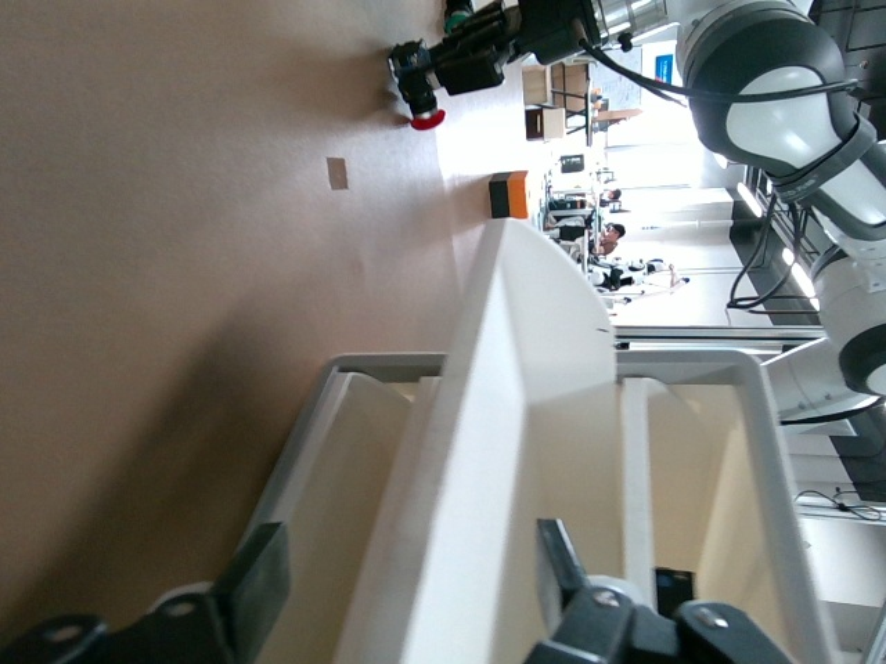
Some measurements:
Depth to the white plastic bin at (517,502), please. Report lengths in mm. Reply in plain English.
Maybe 272 mm.
